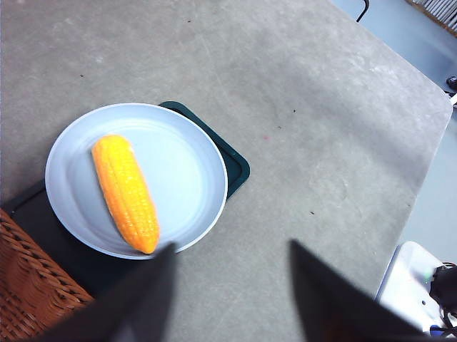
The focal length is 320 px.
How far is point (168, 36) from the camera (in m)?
0.544
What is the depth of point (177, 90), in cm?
49.4
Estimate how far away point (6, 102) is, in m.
0.397
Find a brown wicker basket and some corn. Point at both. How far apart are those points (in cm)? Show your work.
Brown wicker basket: at (38, 293), depth: about 27.7 cm
Corn: at (124, 188), depth: about 34.4 cm
Gap across the image: about 10.0 cm
Depth gap = 34.4 - 27.7 = 6.7 cm
Distance = sqrt(gap across the image^2 + depth gap^2) = sqrt(10.0^2 + 6.7^2) = 12.0 cm
